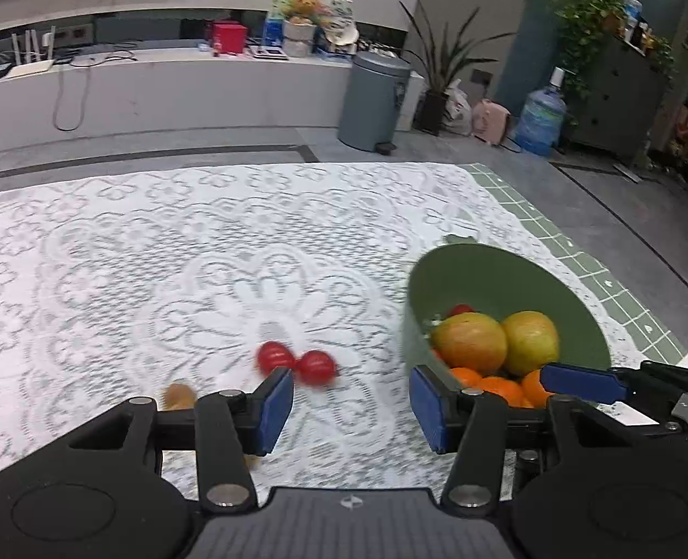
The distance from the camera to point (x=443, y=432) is 10 centimeters.
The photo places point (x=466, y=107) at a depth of 210 centimeters.
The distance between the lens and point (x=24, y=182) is 113 centimeters.
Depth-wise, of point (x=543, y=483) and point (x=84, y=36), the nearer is point (x=543, y=483).
